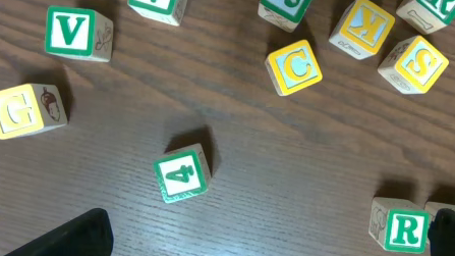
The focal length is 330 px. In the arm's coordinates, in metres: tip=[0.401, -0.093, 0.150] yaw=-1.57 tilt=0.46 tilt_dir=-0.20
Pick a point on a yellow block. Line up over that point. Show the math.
Yellow block: pixel (291, 61)
Spot straight below the gripper: (246, 154)
Offset right in the image ≈ 0.028 m
Offset up in the image ≈ 0.067 m
Image right, in the arm's axes = (cos(yaw), sin(yaw)) = (cos(-1.57), sin(-1.57)) = (0.001, -1.000)
Image up, in the arm's axes = (-sin(yaw), cos(yaw)) = (1.000, 0.001)
Move = offset right × image right + offset up × image up = 0.028 × (0.001, -1.000) + 0.067 × (1.000, 0.001) = (0.067, -0.028) m
Target = tip + move = (0.401, -0.093) + (0.067, -0.028) = (0.468, -0.121) m
Length of the move = √(0.067² + (-0.028)²) = 0.073 m
Lined up already (within 0.02 m)? 0.073 ≥ 0.02, so no
